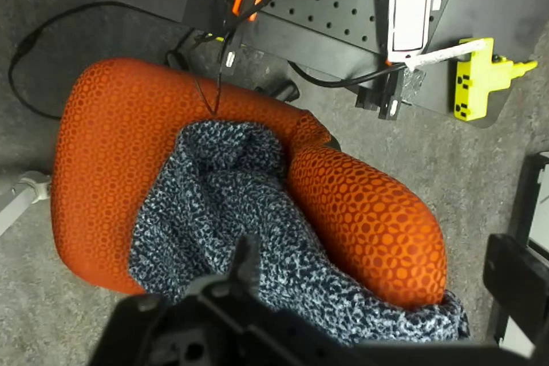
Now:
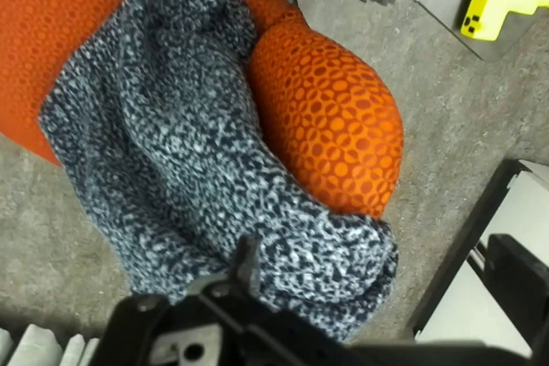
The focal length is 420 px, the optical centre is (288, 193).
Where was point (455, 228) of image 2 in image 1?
[501, 231]
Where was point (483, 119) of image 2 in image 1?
[494, 128]
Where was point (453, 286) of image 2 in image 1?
hidden
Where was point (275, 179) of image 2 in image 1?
[355, 297]
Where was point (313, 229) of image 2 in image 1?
[397, 331]
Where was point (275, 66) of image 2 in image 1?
[317, 192]
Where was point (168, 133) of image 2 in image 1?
hidden
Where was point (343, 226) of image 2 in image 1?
[419, 322]
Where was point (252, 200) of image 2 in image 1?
[341, 317]
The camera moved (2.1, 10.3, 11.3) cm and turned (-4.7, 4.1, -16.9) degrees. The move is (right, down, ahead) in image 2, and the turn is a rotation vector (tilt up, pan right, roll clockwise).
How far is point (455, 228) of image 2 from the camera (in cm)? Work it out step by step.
Match in image 1: (501, 231)
Lens distortion: small
Without the rotation = (501, 231) rotated by (4.7, -4.1, 16.9) degrees = (449, 250)
Parallax in y = 250 - 228 = 22 px
Pixels from centre = 250 - 193 = 57 px
Depth = (focal length * move down - pixels from centre * move ahead) / parallax = (420 * 10.3 - 57 * 11.3) / 22 = (4326 - 644.1) / 22 = 3681.9 / 22 = 167.4 cm
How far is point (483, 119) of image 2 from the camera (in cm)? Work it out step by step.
Match in image 1: (494, 128)
Lens distortion: small
Without the rotation = (494, 128) rotated by (4.7, -4.1, 16.9) degrees = (475, 153)
Parallax in y = 153 - 119 = 34 px
Pixels from centre = 153 - 193 = -40 px
Depth = (focal length * move down - pixels from centre * move ahead) / parallax = (420 * 10.3 - (-40) * 11.3) / 34 = (4326 - (-452)) / 34 = 4778 / 34 = 140.5 cm
